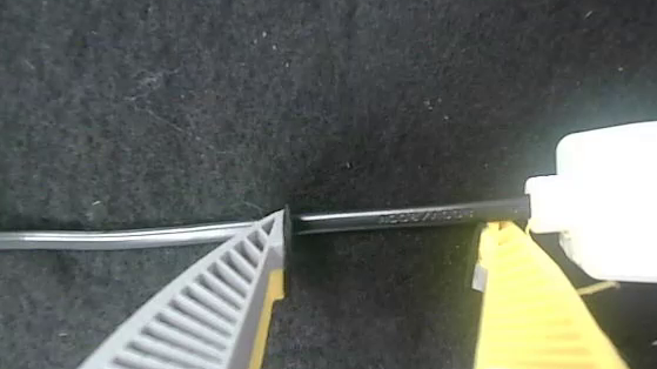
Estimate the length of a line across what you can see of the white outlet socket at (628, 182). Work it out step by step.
Actual size ≈ 2.9 cm
Edge pixels: (628, 125), (628, 281)
Size in the image = 281 − 125 = 156 px
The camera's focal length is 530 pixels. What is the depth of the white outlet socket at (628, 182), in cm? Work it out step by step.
Distance from the camera = focal length × actual size ÷ size in the image = 530 × 2.9 ÷ 156 = 9.9 cm
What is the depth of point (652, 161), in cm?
9.5
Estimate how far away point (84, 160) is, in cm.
12.4
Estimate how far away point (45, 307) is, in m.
0.13
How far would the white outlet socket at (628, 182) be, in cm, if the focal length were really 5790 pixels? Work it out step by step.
Distance from the camera = focal length × actual size ÷ size in the image = 5790 × 2.9 ÷ 156 = 107.6 cm
